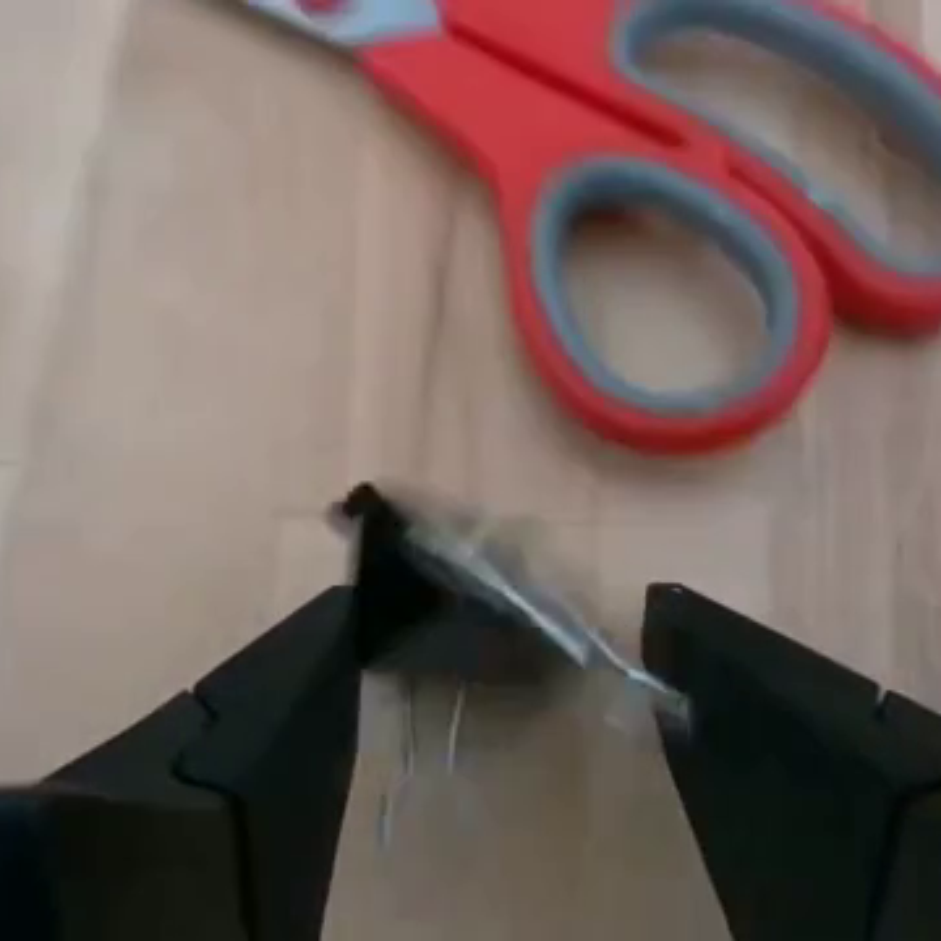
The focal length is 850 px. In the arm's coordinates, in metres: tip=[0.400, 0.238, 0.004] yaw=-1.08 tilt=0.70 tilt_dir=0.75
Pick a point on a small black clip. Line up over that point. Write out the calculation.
Small black clip: at (456, 607)
Where the gripper would land: (504, 616)
Offset right in the image ≈ -0.006 m
Offset up in the image ≈ 0.001 m
Image right, in the arm's axes = (cos(yaw), sin(yaw)) = (cos(-1.08), sin(-1.08)) = (0.471, -0.882)
Image up, in the arm's axes = (-sin(yaw), cos(yaw)) = (0.882, 0.471)
Move = offset right * image right + offset up * image up = -0.006 * (0.471, -0.882) + 0.001 * (0.882, 0.471) = (-0.002, 0.006) m
Target = tip + move = (0.400, 0.238) + (-0.002, 0.006) = (0.398, 0.244) m
Distance to move = sqrt((-0.002)^2 + 0.006^2) = 0.006 m
Lined up before the move (within 0.02 m)? 0.006 < 0.02, so yes
